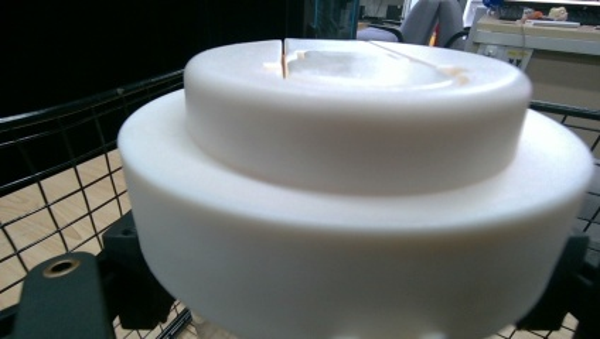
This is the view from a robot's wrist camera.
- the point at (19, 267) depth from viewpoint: 24 centimeters
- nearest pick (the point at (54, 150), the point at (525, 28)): The point at (54, 150)
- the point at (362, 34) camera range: 289 centimeters
